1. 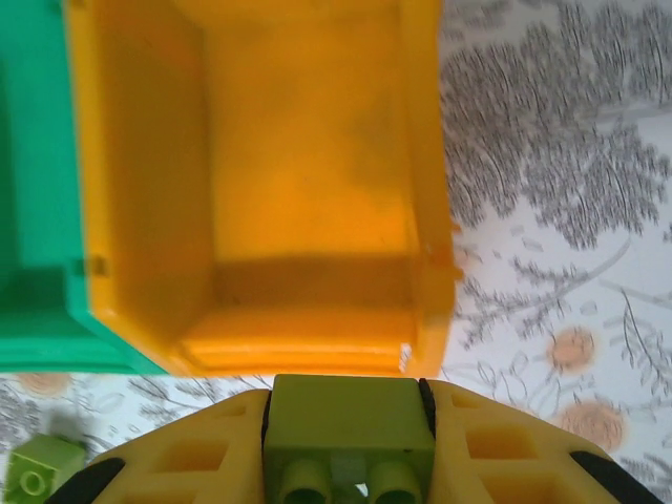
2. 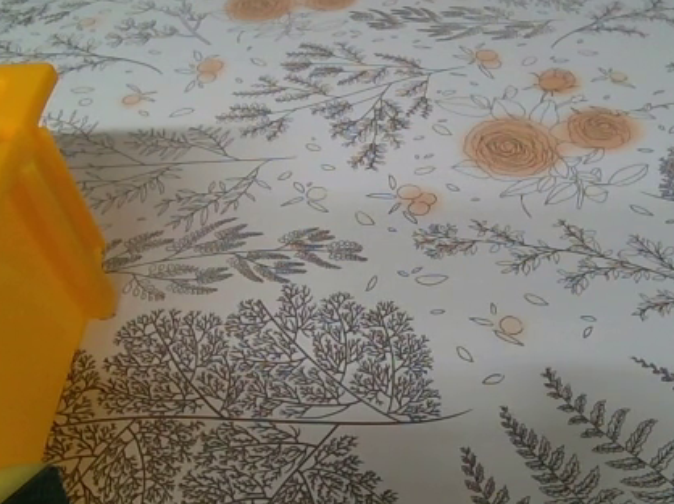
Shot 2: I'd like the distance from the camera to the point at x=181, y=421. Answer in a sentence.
The point at x=181, y=421 lies at roughly 7.6 inches from the camera.

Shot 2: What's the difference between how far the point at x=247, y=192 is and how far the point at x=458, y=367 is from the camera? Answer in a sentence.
The camera's distance to the point at x=247, y=192 is greater than its distance to the point at x=458, y=367 by 2.4 inches.

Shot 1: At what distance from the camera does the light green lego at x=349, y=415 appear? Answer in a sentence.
The z-distance from the camera to the light green lego at x=349, y=415 is 3.0 inches.

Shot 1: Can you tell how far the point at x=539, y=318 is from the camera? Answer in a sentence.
The depth of the point at x=539, y=318 is 7.6 inches.

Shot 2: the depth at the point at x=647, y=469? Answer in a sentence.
The z-distance from the camera to the point at x=647, y=469 is 6.7 inches.

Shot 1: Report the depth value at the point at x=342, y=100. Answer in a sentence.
The point at x=342, y=100 sits 7.8 inches from the camera.

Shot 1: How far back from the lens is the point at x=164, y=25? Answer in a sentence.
Along the camera's viewing axis, the point at x=164, y=25 is 6.6 inches out.

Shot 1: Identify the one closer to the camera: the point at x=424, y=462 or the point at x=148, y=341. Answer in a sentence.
Of the point at x=148, y=341 and the point at x=424, y=462, the one nearer the lens is the point at x=424, y=462.

